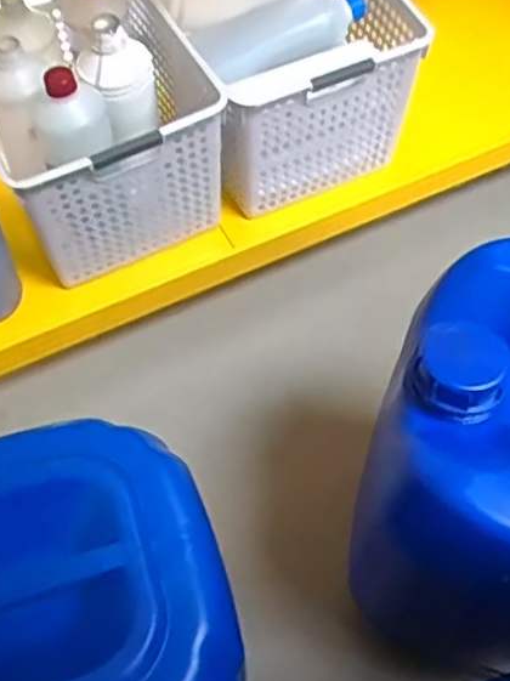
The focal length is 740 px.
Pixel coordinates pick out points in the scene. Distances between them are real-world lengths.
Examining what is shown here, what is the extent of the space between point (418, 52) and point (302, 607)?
64.2 cm

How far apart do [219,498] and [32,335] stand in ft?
1.092

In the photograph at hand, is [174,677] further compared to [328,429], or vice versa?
[328,429]

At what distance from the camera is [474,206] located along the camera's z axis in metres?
1.122

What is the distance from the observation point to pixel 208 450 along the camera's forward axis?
100.2 centimetres

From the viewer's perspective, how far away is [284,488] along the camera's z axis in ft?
2.868

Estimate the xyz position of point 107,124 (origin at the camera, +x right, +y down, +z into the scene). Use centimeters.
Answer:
(-16.8, -24.6, 83.4)

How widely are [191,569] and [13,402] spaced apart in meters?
0.487

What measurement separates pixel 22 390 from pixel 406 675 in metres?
0.556

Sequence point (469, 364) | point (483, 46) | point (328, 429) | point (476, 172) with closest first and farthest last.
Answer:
point (469, 364) → point (328, 429) → point (476, 172) → point (483, 46)

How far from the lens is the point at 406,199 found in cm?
105.1

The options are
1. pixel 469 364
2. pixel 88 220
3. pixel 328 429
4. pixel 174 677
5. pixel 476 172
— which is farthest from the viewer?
pixel 476 172

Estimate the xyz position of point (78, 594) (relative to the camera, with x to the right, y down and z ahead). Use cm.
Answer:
(-11.9, 17.1, 49.5)

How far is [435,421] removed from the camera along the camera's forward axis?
553 mm

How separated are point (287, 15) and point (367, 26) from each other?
11.7 cm

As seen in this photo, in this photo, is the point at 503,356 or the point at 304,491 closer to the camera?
the point at 503,356

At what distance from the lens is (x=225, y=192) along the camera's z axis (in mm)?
938

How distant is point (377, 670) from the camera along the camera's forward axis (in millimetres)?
817

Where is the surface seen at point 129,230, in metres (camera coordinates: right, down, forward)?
(-0.150, -0.131, 0.873)

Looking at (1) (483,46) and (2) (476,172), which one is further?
(1) (483,46)

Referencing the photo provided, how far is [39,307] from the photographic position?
2.948 ft

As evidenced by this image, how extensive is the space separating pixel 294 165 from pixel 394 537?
0.495 meters

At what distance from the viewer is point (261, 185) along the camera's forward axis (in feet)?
3.016
